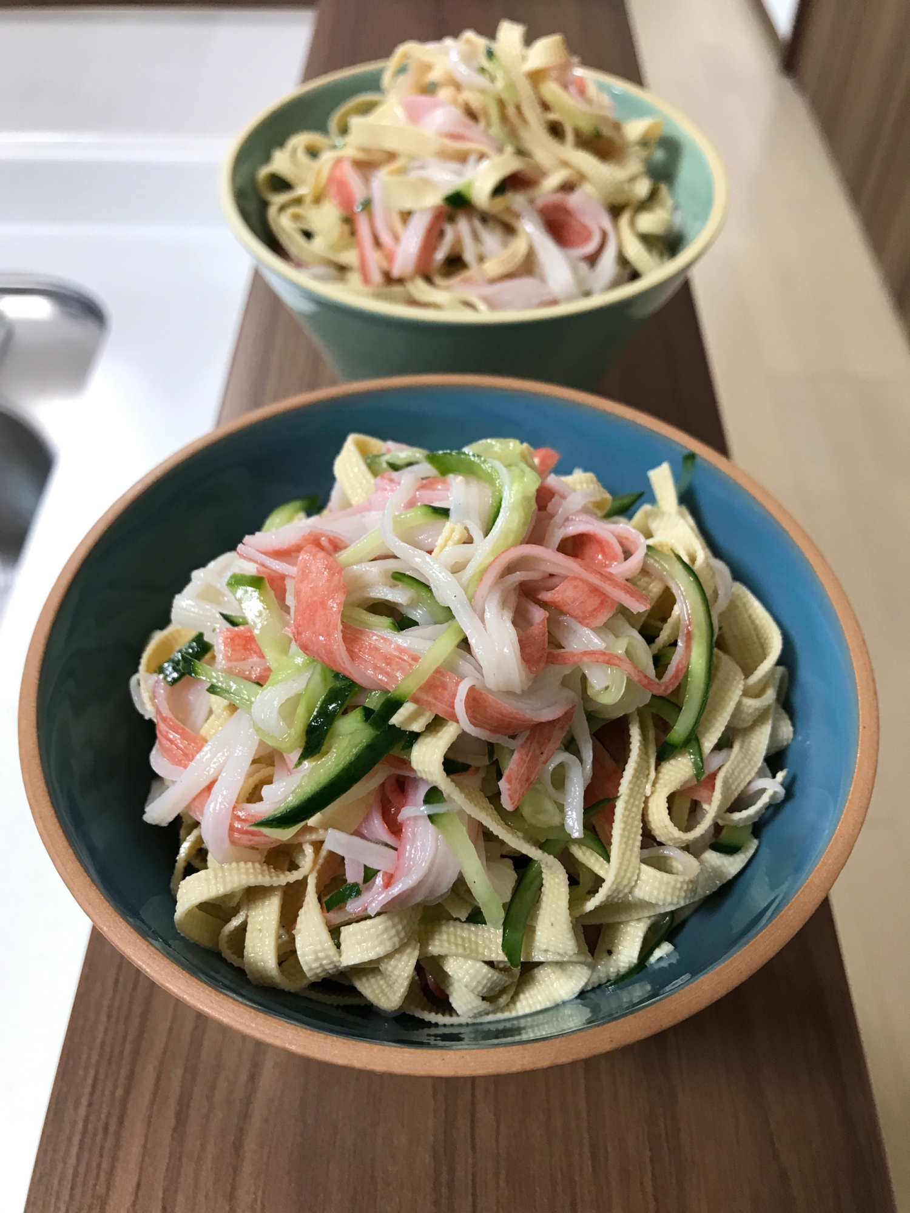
**Which sits further from the lens, the green ceramic bowl located at (494, 332) or the green cucumber peel located at (695, 656)?**
The green ceramic bowl.

**Would a 93 millimetres slot accommodate the pile of salad in bowl located at (462, 735) widthwise?**
Nope.

